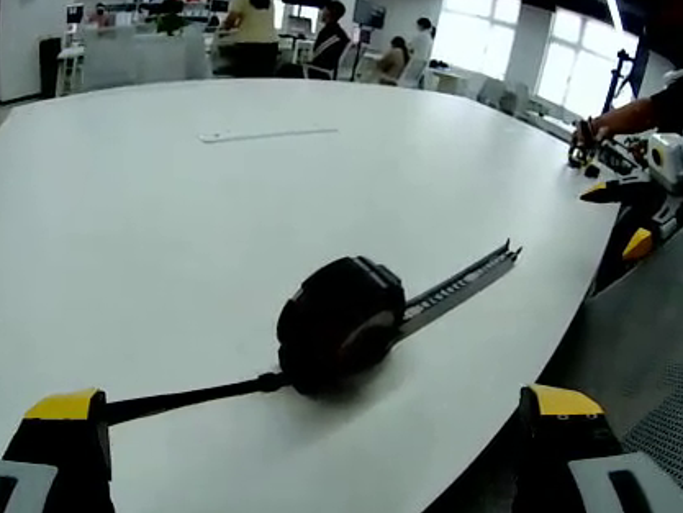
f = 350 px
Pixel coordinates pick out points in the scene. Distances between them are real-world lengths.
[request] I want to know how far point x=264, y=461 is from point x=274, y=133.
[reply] It's about 0.570 metres.
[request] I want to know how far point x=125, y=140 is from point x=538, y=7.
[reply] It's about 6.149 metres.
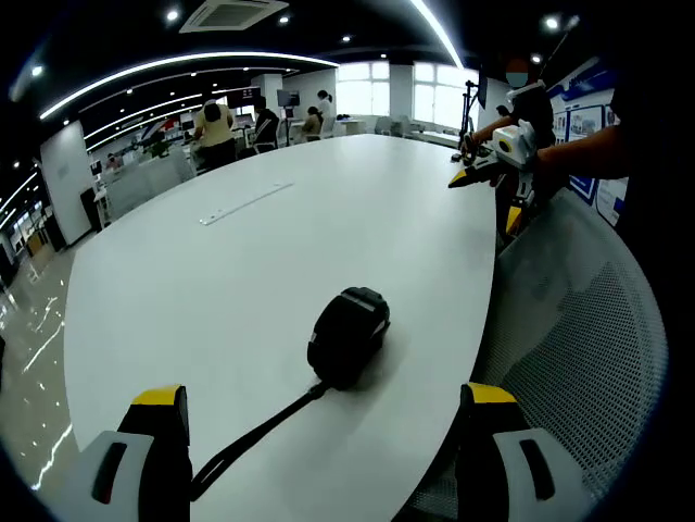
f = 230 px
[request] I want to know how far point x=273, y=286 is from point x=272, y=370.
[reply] It's about 0.132 metres.
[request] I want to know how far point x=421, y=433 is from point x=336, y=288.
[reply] It's about 0.212 metres.
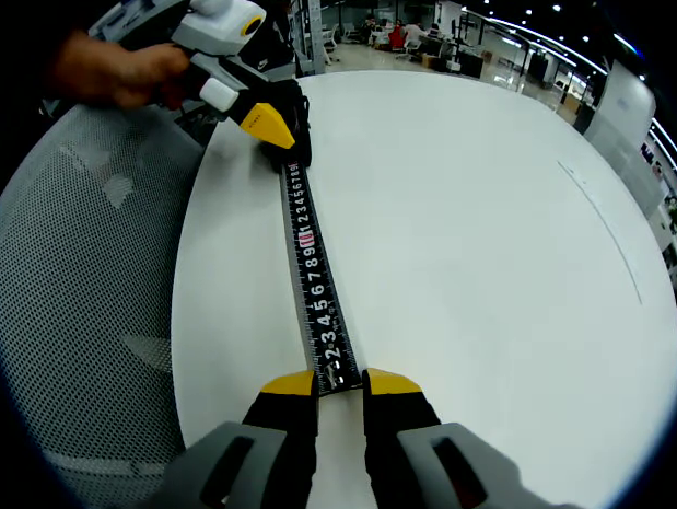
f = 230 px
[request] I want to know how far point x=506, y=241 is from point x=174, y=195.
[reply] It's about 0.365 metres.
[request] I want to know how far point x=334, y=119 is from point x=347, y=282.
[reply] It's about 0.247 metres.
